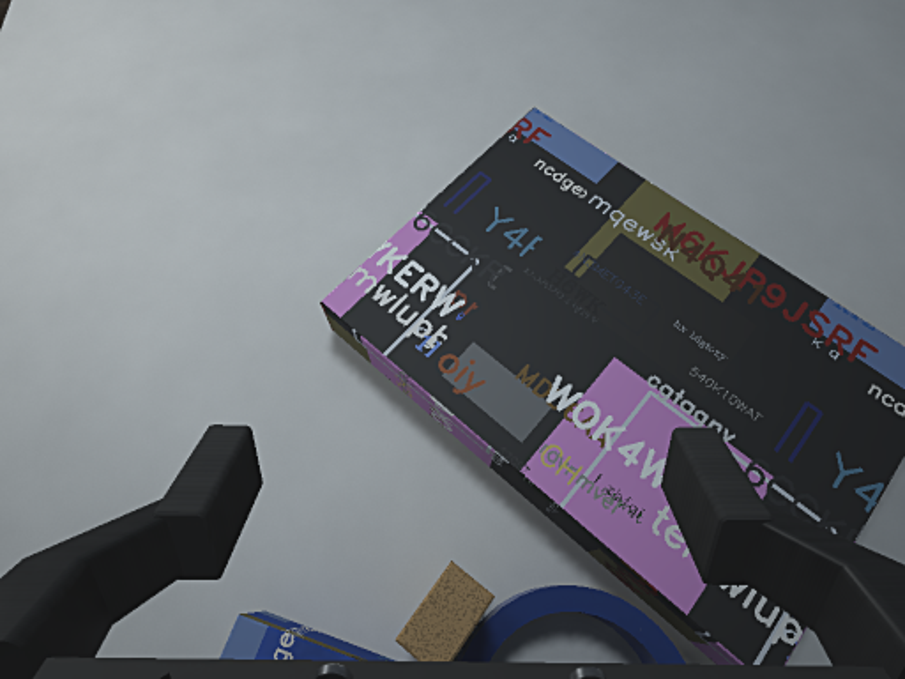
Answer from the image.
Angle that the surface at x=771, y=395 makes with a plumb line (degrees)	90
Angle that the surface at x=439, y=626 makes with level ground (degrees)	0
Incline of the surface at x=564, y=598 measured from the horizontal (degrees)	0
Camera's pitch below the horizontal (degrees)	67
